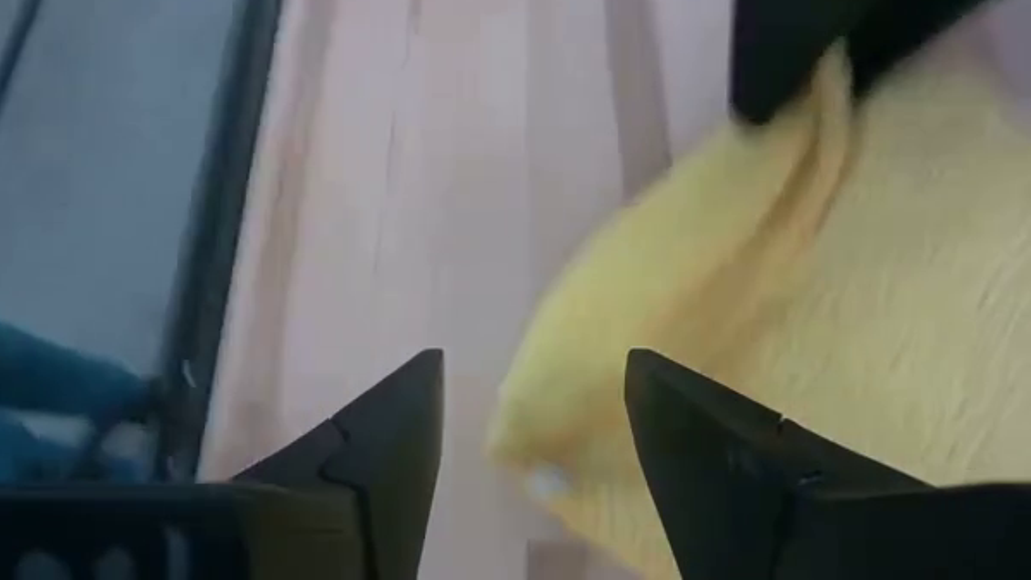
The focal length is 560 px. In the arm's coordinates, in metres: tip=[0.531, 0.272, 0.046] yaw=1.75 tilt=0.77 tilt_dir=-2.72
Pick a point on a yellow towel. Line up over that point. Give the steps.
Yellow towel: pixel (814, 264)
Going straight down, the gripper lands at: (557, 404)
Error right in the picture ~ 0.073 m
Error up in the picture ~ 0.036 m
Picture right, in the arm's axes = (cos(yaw), sin(yaw)) = (cos(1.75), sin(1.75)) = (-0.178, 0.984)
Picture up, in the arm's axes = (-sin(yaw), cos(yaw)) = (-0.984, -0.178)
Move = error right * picture right + error up * picture up = 0.073 * (-0.178, 0.984) + 0.036 * (-0.984, -0.178) = (-0.048, 0.065) m
New position = tip + move = (0.531, 0.272) + (-0.048, 0.065) = (0.483, 0.337) m
Distance to move = sqrt((-0.048)**2 + 0.065**2) = 0.081 m
Lined up to begin with (within 0.02 m)? 0.081 >= 0.02, so no
